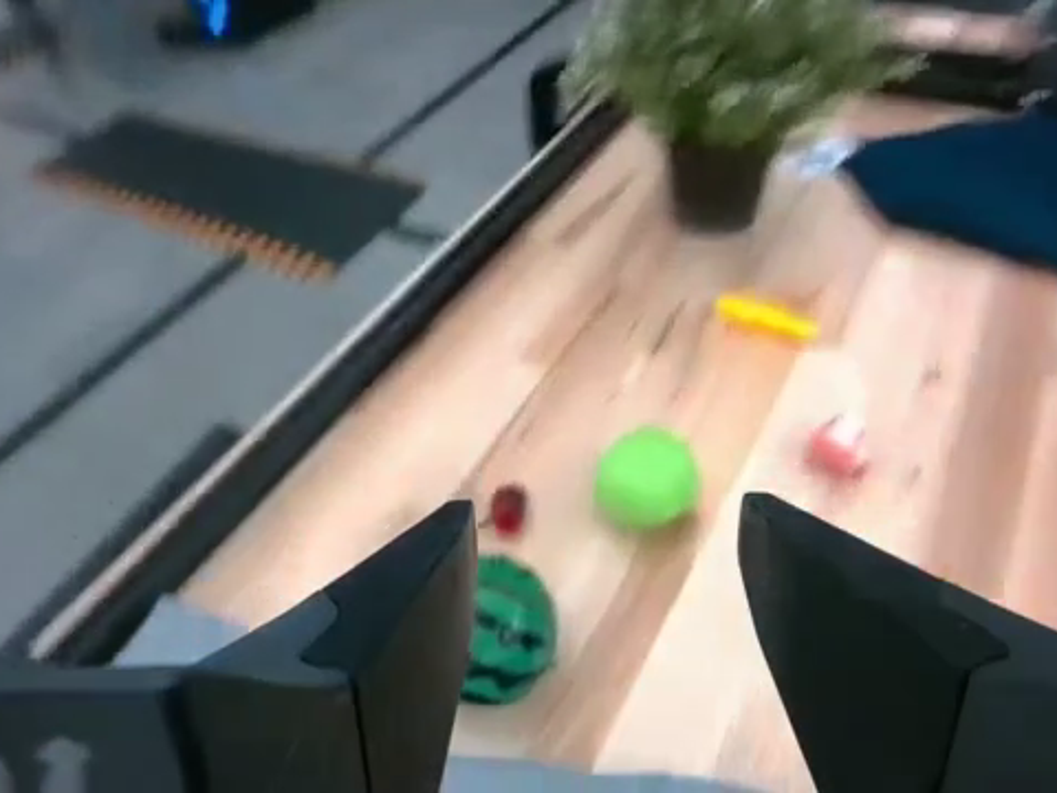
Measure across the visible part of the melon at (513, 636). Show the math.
Actual size ≈ 5.5 cm
Opposite edges: (505, 702), (522, 565)
Size in the image = sqrt((522 - 505)^2 + (702 - 565)^2) = 138 px
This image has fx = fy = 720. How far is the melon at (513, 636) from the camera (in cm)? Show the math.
Distance = focal length * actual size / size in the image = 720 * 5.5 / 138 = 28.7 cm
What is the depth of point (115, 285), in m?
2.026
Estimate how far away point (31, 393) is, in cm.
176.1
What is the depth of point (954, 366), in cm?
42.1
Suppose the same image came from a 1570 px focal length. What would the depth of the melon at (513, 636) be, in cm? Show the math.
Distance = focal length * actual size / size in the image = 1570 * 5.5 / 138 = 62.6 cm
